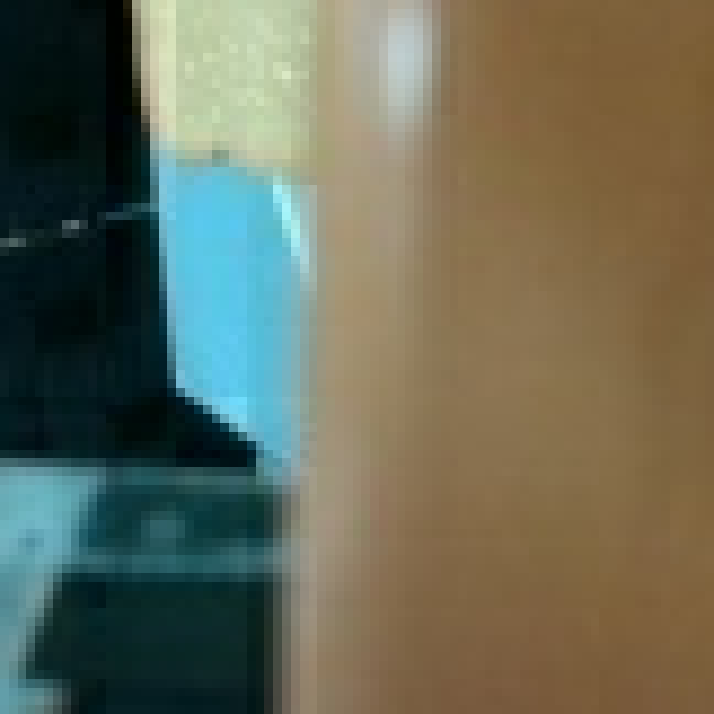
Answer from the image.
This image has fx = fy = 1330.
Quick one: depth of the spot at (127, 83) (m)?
Roughly 0.690 m
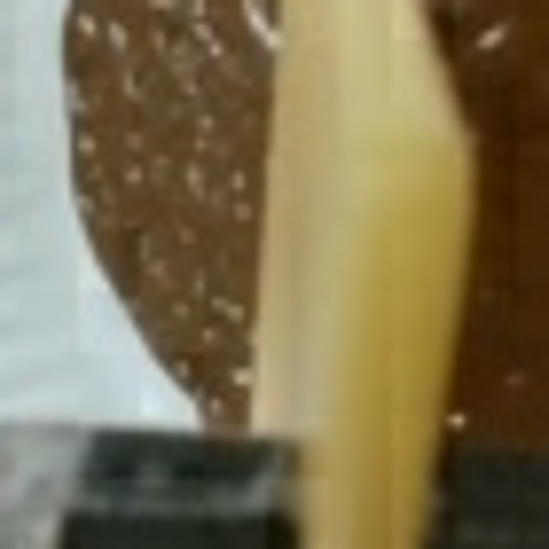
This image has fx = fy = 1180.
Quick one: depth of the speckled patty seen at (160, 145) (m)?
Roughly 0.129 m
